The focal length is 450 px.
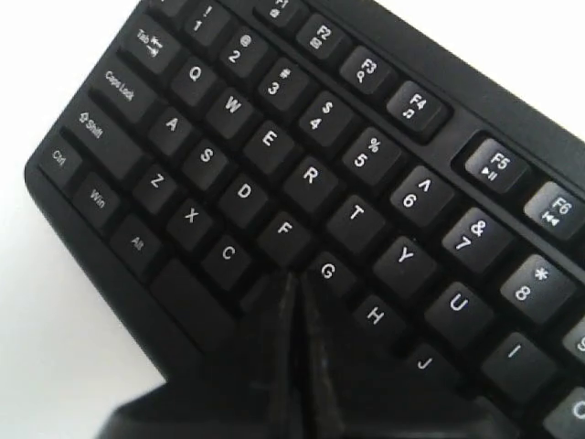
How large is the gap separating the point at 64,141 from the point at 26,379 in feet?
0.341

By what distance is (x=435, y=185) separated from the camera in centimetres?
13.2

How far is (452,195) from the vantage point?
131 millimetres

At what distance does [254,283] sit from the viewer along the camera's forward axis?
14.8 cm

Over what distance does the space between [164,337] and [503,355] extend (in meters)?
0.110

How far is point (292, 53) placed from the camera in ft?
0.499

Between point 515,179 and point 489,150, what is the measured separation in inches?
0.42

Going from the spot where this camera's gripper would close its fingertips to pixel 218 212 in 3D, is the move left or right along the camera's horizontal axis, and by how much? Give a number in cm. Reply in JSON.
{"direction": "left", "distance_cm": 2.7}

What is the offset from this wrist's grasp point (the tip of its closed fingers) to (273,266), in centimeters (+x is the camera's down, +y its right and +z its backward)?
(-1.2, -0.8, -2.7)

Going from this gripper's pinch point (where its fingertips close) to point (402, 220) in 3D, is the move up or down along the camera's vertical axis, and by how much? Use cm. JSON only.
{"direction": "up", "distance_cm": 2.8}

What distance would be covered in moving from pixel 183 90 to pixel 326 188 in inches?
2.55

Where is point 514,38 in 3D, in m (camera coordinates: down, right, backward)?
(-0.052, 0.071, -0.145)

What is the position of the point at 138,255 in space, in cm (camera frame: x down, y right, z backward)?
(2.0, -5.6, -16.4)

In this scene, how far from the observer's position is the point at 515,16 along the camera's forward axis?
5.74 inches

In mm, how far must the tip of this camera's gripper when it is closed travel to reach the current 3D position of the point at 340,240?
32

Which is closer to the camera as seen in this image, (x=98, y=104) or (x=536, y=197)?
(x=536, y=197)

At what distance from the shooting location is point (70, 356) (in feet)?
0.620

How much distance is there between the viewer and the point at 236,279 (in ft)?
0.492

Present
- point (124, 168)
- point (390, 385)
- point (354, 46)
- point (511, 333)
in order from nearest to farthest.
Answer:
point (390, 385), point (511, 333), point (354, 46), point (124, 168)

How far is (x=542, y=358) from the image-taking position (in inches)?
4.71

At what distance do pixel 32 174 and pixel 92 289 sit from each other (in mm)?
54

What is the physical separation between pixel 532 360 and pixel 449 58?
0.290 ft

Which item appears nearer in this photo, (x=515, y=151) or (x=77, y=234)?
(x=515, y=151)

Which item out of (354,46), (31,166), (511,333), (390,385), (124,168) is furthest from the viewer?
(31,166)

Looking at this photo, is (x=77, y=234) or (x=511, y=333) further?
(x=77, y=234)

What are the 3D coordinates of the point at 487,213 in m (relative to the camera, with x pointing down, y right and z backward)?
(0.003, 0.055, -0.128)

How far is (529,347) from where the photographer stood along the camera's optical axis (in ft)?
0.397
